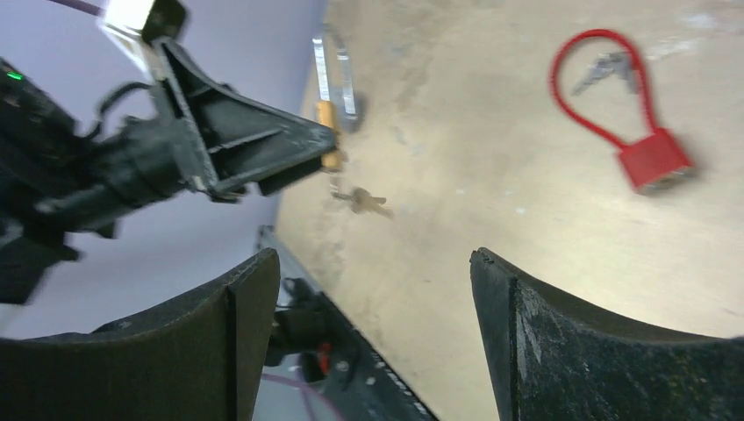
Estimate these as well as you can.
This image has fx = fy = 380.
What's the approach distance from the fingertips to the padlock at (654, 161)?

0.095 m in the pointing direction.

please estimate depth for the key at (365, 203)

0.514 m or so.

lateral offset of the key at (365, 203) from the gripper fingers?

Roughly 0.017 m left for the key at (365, 203).

